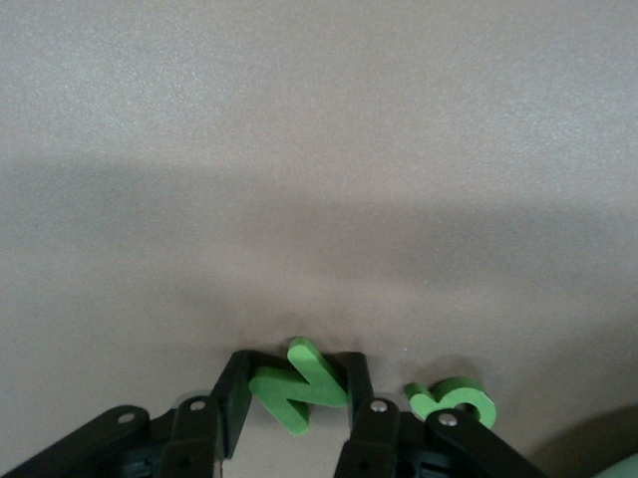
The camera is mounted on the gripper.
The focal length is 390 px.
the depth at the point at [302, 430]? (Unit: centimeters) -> 15.5
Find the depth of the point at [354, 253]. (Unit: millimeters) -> 146
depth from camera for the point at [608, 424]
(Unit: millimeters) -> 157
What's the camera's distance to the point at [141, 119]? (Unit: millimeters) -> 138
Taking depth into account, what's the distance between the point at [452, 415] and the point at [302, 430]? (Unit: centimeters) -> 7.0
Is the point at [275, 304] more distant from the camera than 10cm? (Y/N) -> Y.
